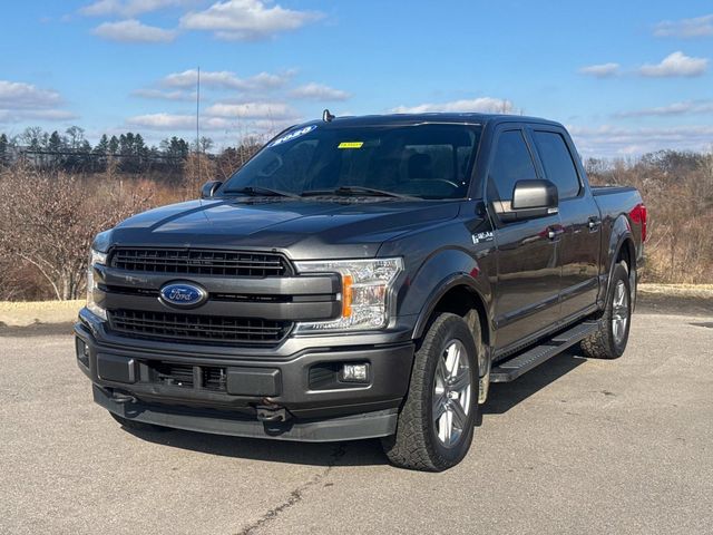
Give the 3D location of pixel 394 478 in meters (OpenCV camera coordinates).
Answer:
(0.21, 1.13, 4.41)

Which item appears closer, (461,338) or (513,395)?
(461,338)

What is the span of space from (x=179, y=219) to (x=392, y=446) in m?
1.71

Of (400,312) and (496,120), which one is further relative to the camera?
(496,120)

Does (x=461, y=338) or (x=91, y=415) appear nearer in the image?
(x=461, y=338)

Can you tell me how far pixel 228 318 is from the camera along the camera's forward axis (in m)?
4.04

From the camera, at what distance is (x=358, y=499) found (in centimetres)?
411

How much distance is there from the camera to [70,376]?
683 cm

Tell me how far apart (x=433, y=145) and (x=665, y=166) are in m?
31.2

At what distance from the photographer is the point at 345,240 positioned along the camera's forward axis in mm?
4043

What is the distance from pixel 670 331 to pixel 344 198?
18.5 feet

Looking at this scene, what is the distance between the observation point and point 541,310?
19.5 ft

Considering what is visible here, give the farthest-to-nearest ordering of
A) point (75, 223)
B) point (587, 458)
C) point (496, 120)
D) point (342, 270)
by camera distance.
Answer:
point (75, 223)
point (496, 120)
point (587, 458)
point (342, 270)

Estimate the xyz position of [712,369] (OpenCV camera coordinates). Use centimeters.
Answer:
(319, 91, 737)

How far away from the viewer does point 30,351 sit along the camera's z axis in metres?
7.86

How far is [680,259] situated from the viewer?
16.6 metres

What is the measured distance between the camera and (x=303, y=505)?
4.04m

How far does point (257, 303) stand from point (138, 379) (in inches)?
31.8

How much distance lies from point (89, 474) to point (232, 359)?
1.24 meters

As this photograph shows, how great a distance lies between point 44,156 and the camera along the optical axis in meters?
14.1

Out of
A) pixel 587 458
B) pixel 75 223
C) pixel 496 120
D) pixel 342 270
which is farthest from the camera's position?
pixel 75 223

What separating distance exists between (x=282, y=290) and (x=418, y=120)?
236cm

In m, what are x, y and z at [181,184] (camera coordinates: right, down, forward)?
(-3.09, -1.46, 14.47)
